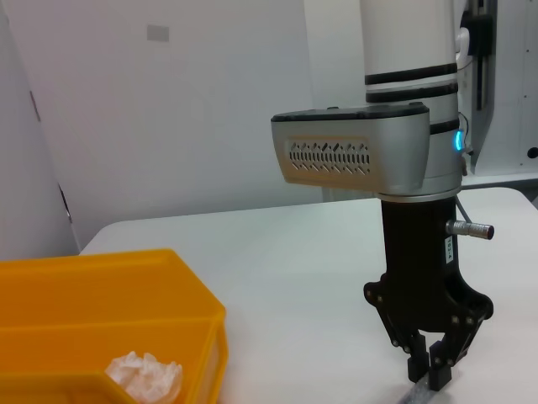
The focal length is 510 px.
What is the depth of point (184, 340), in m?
0.415
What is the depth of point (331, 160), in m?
0.292
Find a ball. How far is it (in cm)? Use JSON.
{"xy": [145, 377], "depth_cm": 37.5}
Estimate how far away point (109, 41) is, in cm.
69.6
